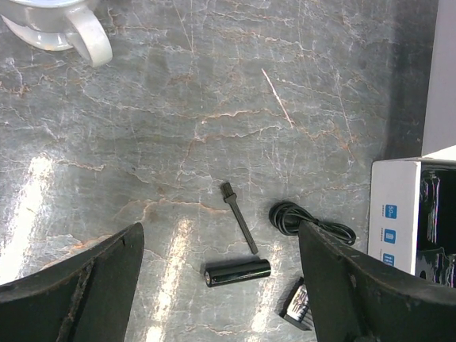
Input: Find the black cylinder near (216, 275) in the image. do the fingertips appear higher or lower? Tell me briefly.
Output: The fingertips are higher in the image.
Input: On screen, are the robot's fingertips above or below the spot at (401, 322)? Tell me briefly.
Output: In the photo, the robot's fingertips are above the spot at (401, 322).
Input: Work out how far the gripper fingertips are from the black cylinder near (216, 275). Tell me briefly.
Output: From the end effector fingertips to the black cylinder near (216, 275) it is 6.2in.
